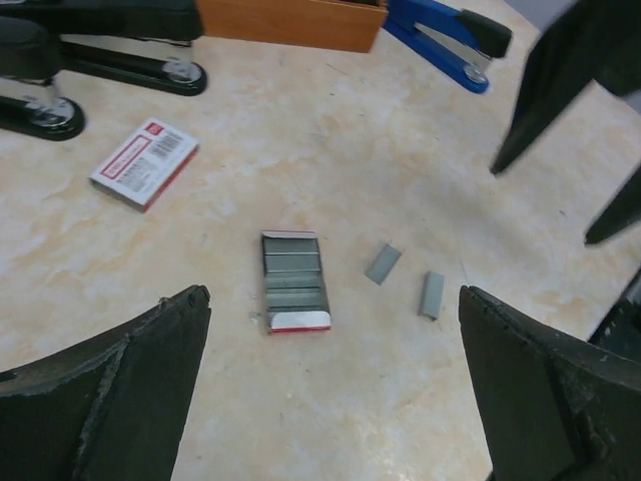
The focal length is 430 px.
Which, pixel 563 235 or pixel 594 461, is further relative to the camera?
pixel 563 235

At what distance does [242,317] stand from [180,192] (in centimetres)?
10.1

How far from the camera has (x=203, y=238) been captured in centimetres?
29.2

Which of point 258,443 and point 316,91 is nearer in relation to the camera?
point 258,443

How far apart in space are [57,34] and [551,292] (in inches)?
16.95

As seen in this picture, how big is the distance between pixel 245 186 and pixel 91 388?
25.5 centimetres

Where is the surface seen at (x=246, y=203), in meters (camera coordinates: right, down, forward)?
(-0.053, -0.027, 0.317)

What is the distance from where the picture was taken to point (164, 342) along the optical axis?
0.111 metres

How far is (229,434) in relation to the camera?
0.774ft

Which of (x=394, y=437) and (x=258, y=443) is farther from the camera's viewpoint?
(x=394, y=437)

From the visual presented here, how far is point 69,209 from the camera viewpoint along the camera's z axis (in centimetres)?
27.7

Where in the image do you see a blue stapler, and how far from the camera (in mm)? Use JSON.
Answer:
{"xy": [447, 36], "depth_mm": 458}

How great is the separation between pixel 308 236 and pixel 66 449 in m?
0.238

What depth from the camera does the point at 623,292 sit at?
0.381 meters

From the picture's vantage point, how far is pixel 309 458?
0.241 metres

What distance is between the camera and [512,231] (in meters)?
0.378

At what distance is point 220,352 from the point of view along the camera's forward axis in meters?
0.258

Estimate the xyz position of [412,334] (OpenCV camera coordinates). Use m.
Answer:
(0.064, 0.065, 0.299)
